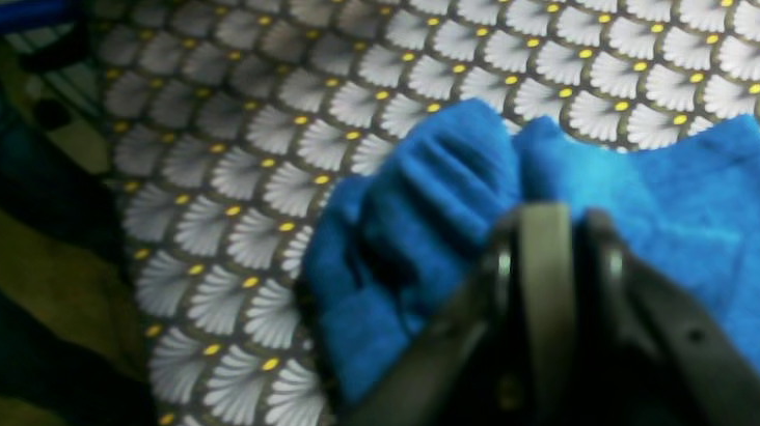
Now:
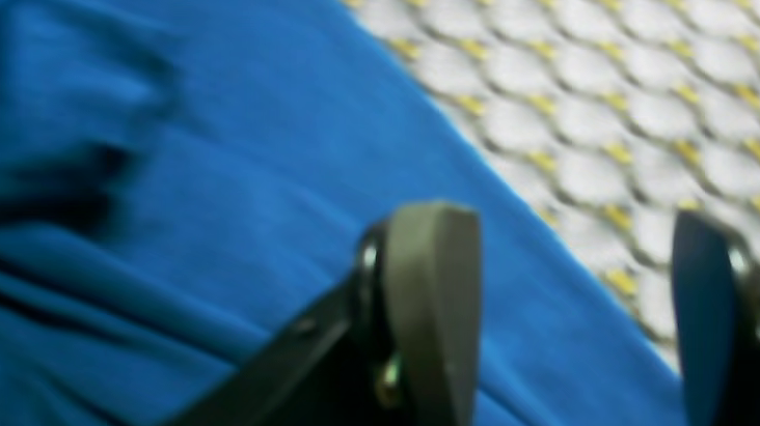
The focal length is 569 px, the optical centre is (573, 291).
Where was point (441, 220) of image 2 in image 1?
moved
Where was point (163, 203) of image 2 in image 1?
out of view
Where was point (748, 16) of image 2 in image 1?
out of view
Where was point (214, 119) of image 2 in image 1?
hidden
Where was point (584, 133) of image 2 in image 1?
out of view
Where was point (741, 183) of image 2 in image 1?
out of view
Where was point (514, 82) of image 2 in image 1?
out of view
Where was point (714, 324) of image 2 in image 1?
on the gripper
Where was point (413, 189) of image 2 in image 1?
out of view
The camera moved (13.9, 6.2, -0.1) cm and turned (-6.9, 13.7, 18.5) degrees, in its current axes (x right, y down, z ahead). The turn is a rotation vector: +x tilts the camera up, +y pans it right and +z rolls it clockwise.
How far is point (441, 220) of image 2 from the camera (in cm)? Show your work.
Same point in image 1: it moved, so can't triangulate
Depth ≈ 8.9 cm
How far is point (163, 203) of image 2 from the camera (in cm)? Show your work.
Same point in image 1: out of view, so can't triangulate
Depth ≈ 19.4 cm
